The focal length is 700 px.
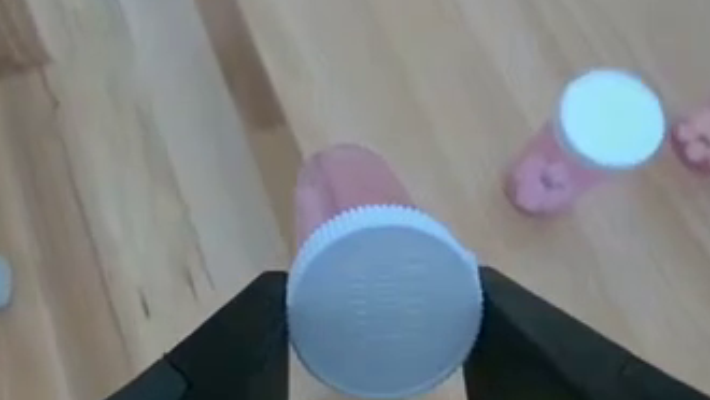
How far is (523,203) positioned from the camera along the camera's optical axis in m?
0.234

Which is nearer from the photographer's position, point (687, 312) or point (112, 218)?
point (687, 312)

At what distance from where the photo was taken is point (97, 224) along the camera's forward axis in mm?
373

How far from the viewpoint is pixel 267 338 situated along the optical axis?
83 millimetres

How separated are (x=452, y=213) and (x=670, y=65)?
9.7cm

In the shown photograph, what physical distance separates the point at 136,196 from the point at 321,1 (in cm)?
18.1

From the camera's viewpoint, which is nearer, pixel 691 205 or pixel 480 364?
pixel 480 364

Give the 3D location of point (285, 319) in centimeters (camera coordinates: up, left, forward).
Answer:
(-1.6, 1.0, 9.4)

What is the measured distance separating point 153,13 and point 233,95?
2.86 inches

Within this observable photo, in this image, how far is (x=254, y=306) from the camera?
9.0 centimetres

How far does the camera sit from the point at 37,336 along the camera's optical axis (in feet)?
1.166

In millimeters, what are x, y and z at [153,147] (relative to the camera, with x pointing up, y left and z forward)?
(30, 114, 387)

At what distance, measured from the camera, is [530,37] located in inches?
10.00

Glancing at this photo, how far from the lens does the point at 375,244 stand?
9.3 cm

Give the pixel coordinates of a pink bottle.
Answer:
(349, 190)

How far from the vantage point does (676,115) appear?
250 mm

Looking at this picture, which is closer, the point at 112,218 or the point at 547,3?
the point at 547,3

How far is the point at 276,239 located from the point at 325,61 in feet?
0.502
